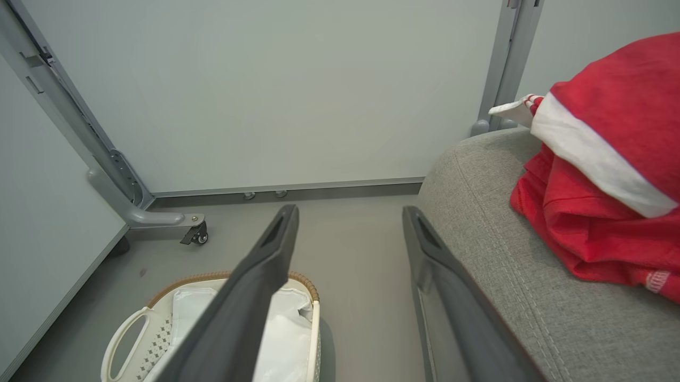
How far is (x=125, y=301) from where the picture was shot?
0.610 metres

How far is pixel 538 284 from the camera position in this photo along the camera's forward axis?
0.199m

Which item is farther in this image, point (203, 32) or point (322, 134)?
point (322, 134)

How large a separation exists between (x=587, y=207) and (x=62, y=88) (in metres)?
0.936

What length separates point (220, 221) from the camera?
2.597ft

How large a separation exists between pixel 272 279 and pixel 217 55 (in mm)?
612

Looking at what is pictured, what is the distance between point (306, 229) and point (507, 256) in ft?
1.818

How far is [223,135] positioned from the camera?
0.672m

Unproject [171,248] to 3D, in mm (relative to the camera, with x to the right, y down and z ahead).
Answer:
(-472, 163, 728)

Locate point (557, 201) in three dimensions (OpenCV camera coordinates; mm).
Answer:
(157, 8, 184)

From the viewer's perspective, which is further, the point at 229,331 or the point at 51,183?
the point at 51,183

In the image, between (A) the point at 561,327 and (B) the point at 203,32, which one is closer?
(A) the point at 561,327

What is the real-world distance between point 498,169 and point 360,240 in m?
0.425

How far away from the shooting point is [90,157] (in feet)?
1.983

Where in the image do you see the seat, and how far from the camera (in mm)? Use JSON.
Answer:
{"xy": [506, 266], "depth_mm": 224}

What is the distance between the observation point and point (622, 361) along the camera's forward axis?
0.145m

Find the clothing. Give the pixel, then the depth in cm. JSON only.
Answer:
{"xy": [613, 186], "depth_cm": 15.9}

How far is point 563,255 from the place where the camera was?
0.194 meters

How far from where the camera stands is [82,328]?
1.856 feet
